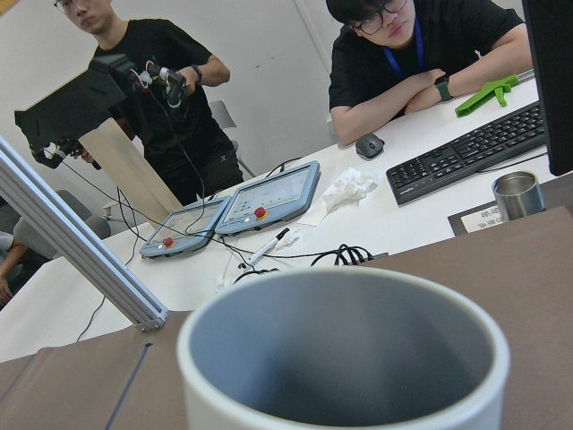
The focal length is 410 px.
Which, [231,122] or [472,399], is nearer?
[472,399]

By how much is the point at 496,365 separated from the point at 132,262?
1.377 meters

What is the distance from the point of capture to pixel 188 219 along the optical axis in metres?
1.314

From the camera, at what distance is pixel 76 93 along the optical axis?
121.5 cm

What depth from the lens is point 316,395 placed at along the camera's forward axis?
0.528ft

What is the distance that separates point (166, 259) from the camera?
1248 mm

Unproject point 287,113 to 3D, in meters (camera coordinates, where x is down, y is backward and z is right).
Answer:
(-0.608, -2.511, 0.001)

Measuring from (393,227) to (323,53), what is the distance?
1733 millimetres

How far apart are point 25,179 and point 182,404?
39.6 centimetres

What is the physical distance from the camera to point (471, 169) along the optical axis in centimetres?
82.0

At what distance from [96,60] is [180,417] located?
1009 millimetres

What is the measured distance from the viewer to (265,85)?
95.49 inches

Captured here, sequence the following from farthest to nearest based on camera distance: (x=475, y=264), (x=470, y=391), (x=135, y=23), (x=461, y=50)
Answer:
(x=135, y=23) → (x=461, y=50) → (x=475, y=264) → (x=470, y=391)

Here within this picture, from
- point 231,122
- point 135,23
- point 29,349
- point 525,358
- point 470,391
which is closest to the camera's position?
point 470,391

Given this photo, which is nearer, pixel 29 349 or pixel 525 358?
pixel 525 358

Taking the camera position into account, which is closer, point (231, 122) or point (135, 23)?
point (135, 23)

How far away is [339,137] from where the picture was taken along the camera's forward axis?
3.980ft

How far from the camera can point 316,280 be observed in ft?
0.504

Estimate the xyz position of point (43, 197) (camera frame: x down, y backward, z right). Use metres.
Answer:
(-0.024, -0.618, -0.365)

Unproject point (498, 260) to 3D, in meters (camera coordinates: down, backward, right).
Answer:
(0.057, -0.507, 0.258)

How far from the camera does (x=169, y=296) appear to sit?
3.463ft

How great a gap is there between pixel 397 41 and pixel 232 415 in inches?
45.14

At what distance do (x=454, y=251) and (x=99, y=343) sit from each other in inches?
27.53
